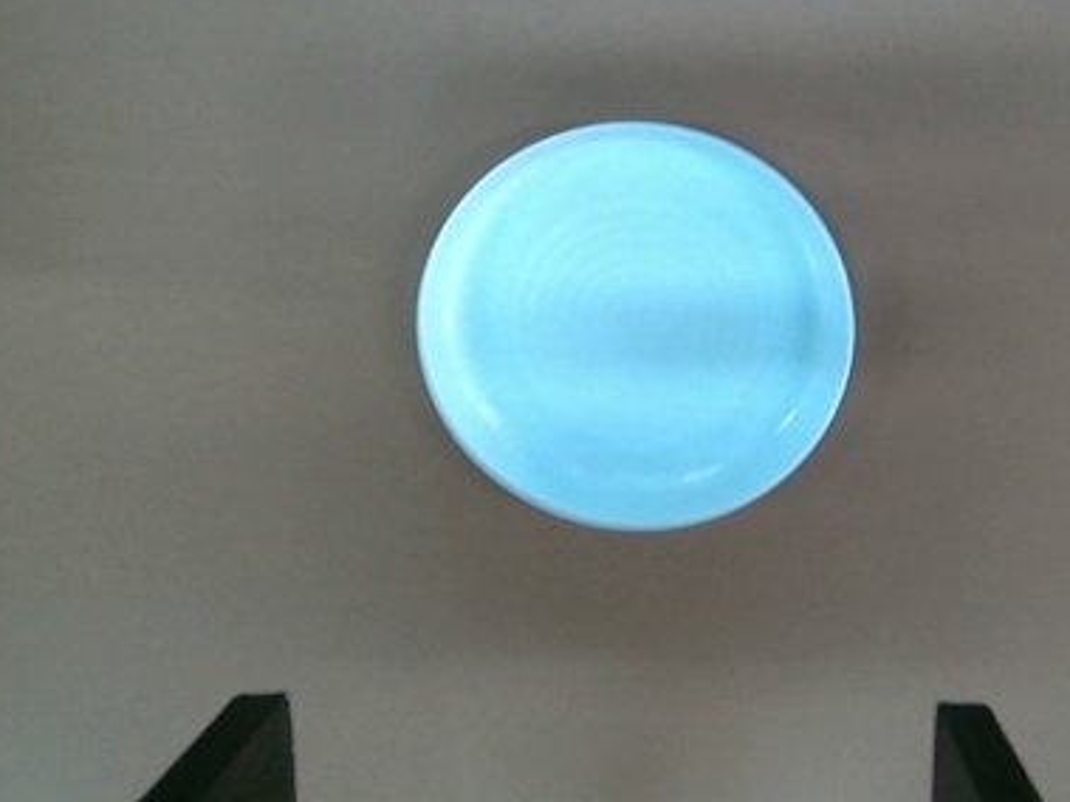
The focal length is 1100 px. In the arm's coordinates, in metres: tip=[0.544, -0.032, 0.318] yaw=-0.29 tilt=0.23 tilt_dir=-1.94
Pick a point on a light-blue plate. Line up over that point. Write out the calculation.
Light-blue plate: at (636, 297)
Spot straight below the gripper: (675, 218)
Gap right in the picture ~ -0.018 m
Gap up in the picture ~ -0.036 m
Picture right, in the arm's axes = (cos(yaw), sin(yaw)) = (cos(-0.29), sin(-0.29)) = (0.958, -0.286)
Picture up, in the arm's axes = (-sin(yaw), cos(yaw)) = (0.286, 0.958)
Move = gap right * picture right + gap up * picture up = -0.018 * (0.958, -0.286) + (-0.036) * (0.286, 0.958) = (-0.028, -0.029) m
Goal = tip + move = (0.544, -0.032) + (-0.028, -0.029) = (0.516, -0.061) m
Length of the move = sqrt((-0.028)**2 + (-0.029)**2) = 0.040 m
Lined up already (within 0.02 m)? 0.040 >= 0.02, so no
